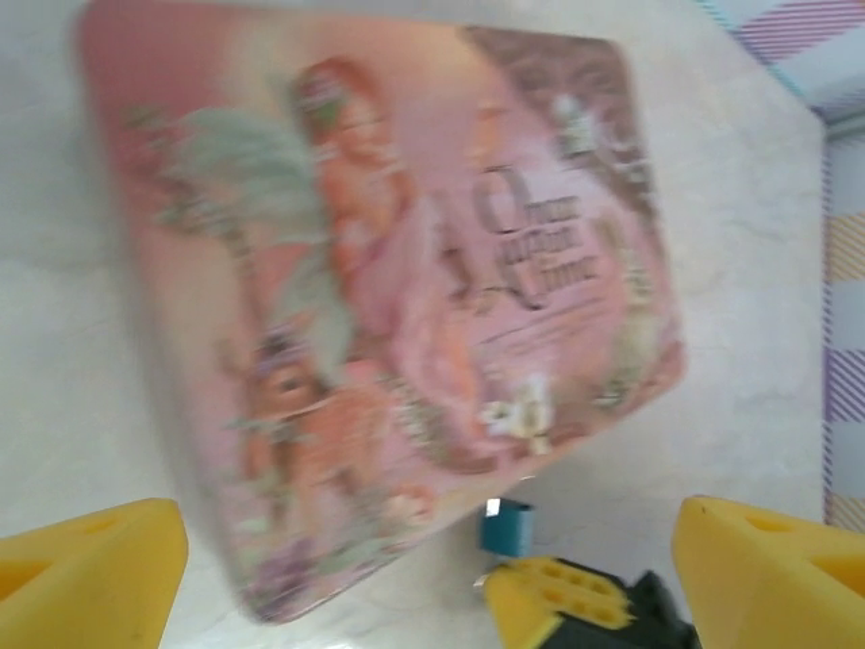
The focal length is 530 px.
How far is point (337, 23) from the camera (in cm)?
17.1
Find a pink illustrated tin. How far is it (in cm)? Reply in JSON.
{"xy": [392, 271], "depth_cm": 17.9}
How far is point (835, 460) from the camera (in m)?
0.643
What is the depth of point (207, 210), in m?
0.145
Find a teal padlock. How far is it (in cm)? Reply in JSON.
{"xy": [508, 527], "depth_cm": 25.1}
